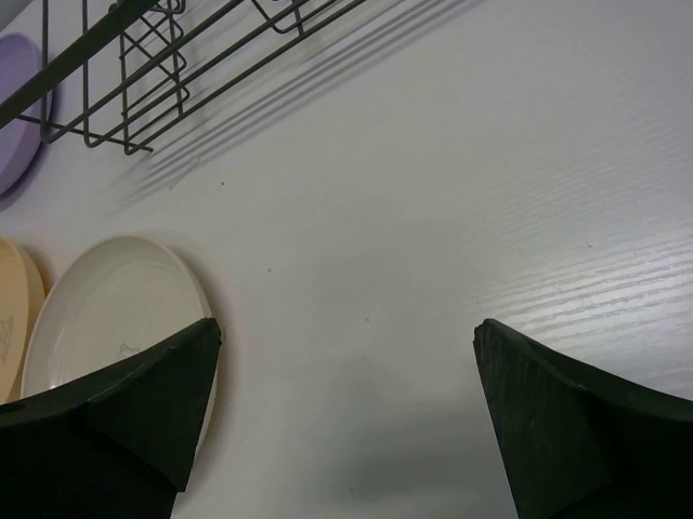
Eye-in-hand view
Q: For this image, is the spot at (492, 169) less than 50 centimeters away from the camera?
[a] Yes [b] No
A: [a]
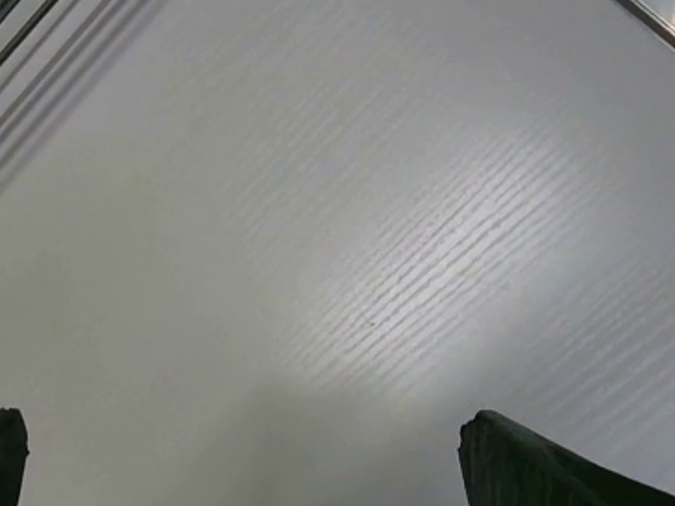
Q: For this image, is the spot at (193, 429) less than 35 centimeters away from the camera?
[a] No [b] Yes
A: [b]
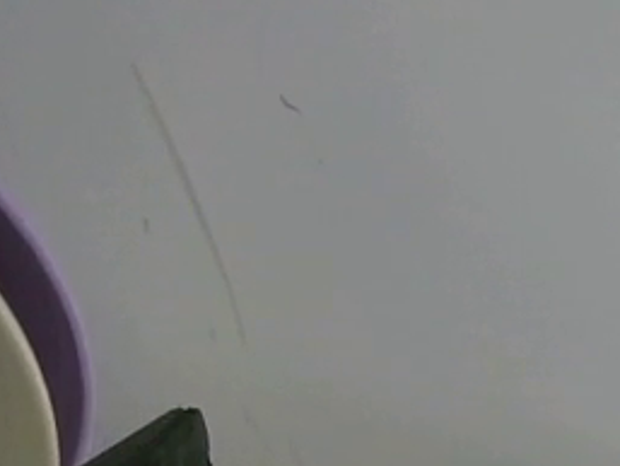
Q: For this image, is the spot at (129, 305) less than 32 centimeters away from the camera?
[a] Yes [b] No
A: [b]
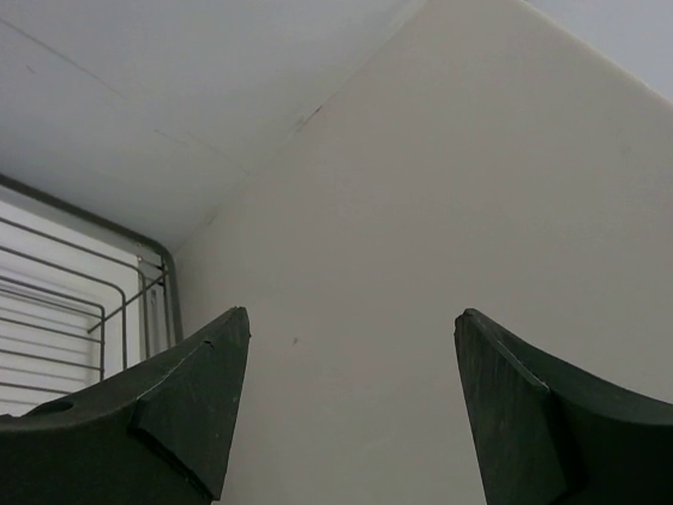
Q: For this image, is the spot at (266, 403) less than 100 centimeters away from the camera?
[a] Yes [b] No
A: [a]
